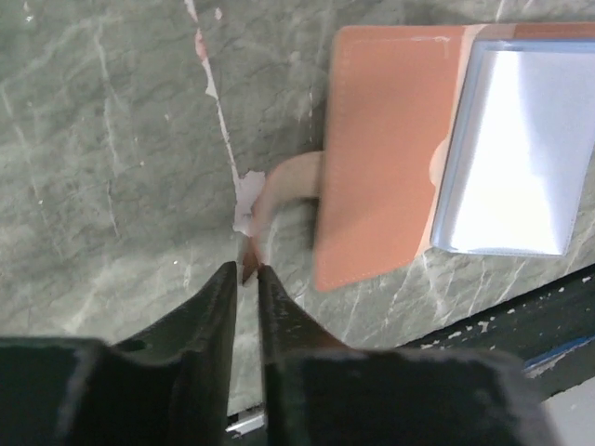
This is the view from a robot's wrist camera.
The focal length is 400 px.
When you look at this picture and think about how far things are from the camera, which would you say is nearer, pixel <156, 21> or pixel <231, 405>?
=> Pixel <156, 21>
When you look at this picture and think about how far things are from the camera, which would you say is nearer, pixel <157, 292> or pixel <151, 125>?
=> Pixel <151, 125>
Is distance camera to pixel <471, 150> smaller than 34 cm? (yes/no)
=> Yes
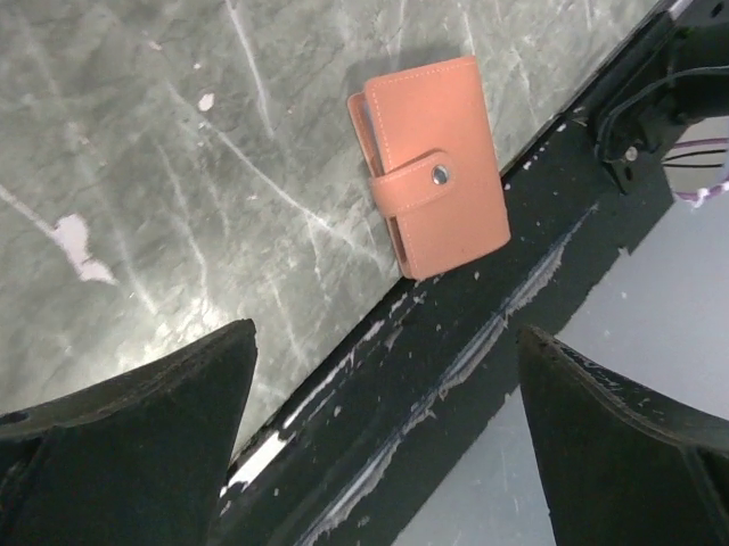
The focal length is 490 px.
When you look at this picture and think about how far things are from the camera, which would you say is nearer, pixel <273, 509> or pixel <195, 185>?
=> Pixel <195, 185>
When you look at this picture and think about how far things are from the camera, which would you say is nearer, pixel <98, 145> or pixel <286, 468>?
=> Pixel <98, 145>
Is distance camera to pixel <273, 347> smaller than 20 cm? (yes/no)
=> No
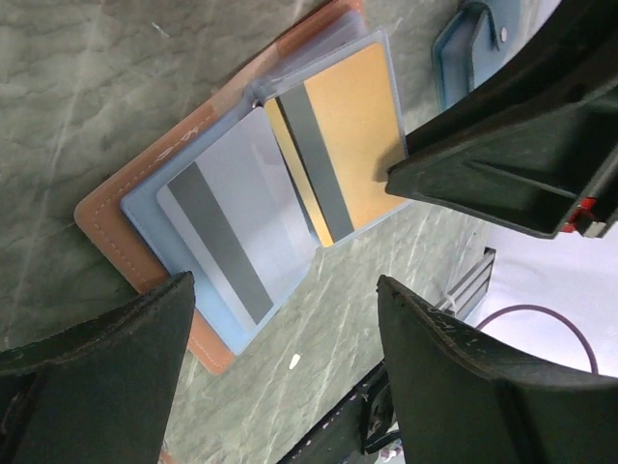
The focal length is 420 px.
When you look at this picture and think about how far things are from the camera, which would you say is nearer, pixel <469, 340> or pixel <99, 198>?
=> Pixel <469, 340>
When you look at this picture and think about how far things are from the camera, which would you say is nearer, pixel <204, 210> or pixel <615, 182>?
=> Pixel <204, 210>
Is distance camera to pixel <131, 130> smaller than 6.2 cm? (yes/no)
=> No
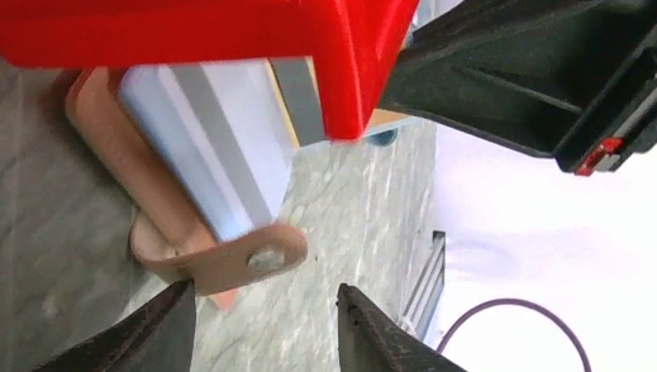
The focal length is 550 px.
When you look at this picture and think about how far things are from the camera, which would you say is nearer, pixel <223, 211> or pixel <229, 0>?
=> Pixel <229, 0>
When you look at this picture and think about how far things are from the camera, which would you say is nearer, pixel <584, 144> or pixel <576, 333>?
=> Pixel <584, 144>
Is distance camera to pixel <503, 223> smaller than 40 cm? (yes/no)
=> No
